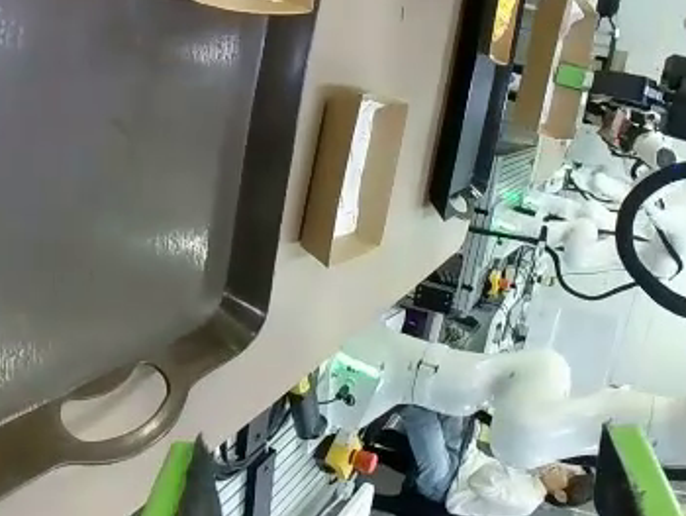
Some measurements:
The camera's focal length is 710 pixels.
### Measure the straight-line distance from the spot at pixel (463,326) to the spot at pixel (298,73).
A) 255.3 centimeters B) 140.6 centimeters
A)

### Which is nearer in depth, the spot at pixel (20,397) or the spot at pixel (463,326)?
A) the spot at pixel (20,397) B) the spot at pixel (463,326)
A)

### What's farther from the viewpoint: the spot at pixel (298,73) or the spot at pixel (551,314)?
A) the spot at pixel (298,73) B) the spot at pixel (551,314)
B)

